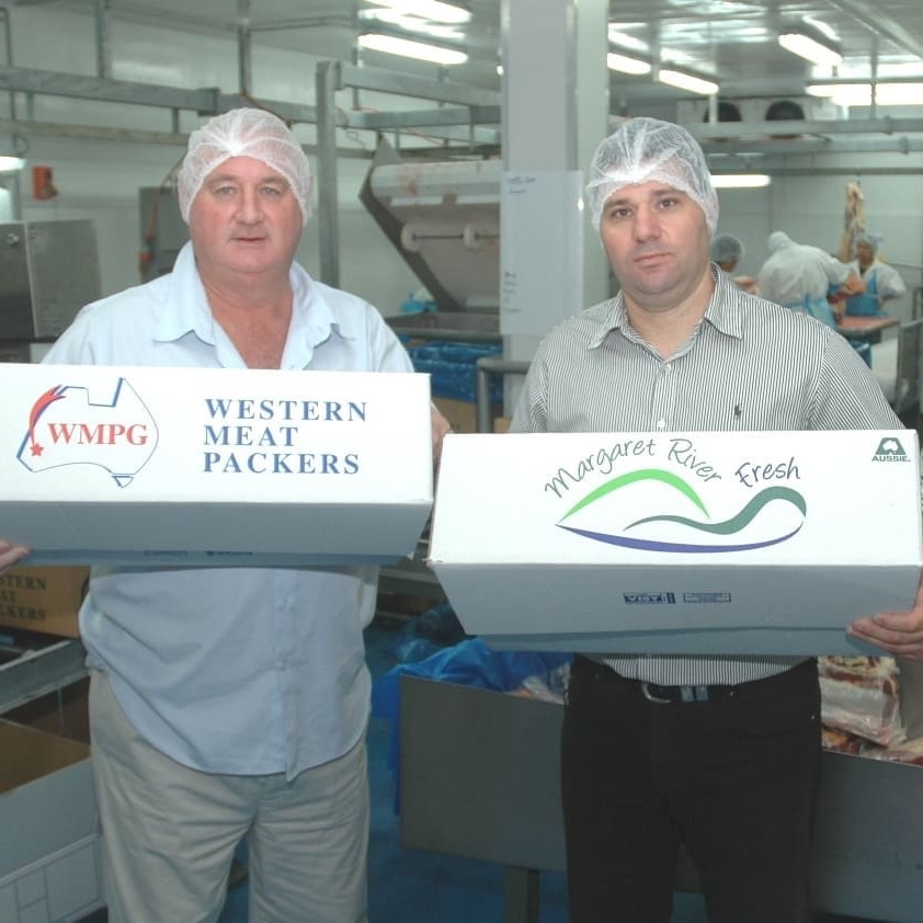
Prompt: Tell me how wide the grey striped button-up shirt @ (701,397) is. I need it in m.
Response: 0.530 m

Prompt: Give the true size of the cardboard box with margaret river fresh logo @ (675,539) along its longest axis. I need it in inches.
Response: 23.7 in

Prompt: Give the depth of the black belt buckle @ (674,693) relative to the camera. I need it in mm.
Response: 2354 mm

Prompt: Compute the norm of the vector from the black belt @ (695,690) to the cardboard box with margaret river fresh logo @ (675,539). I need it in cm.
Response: 28.7 cm

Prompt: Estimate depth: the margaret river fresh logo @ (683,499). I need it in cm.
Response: 217.5 cm

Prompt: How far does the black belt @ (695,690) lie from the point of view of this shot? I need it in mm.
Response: 2344 mm

